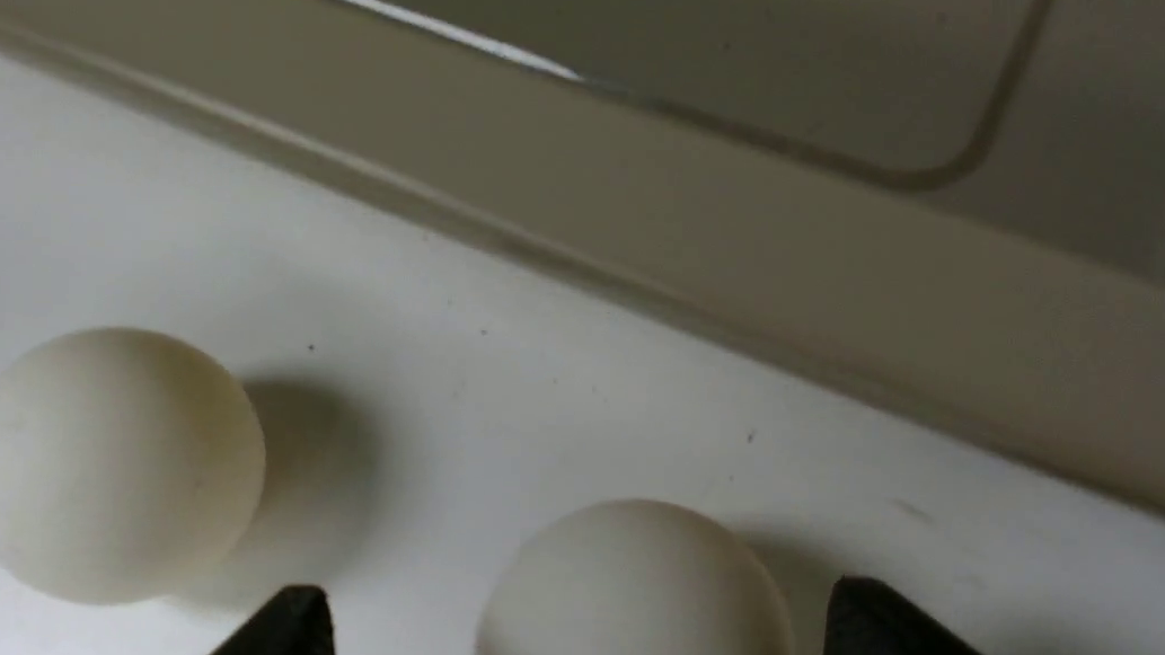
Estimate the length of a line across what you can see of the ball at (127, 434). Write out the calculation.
True size ≈ 3.7 cm
Edge pixels: (72, 599), (161, 334)
Apparent size = √((161 - 72)² + (599 - 334)²) = 280 px
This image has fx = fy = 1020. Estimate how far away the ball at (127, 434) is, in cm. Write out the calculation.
Distance from the camera = focal length · true size / apparent size = 1020 · 3.7 / 280 = 13.5 cm
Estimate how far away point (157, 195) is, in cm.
18.8
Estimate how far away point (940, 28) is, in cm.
17.6
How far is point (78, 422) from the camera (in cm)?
13.2
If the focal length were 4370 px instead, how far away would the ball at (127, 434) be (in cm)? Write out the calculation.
Distance from the camera = focal length · true size / apparent size = 4370 · 3.7 / 280 = 57.7 cm
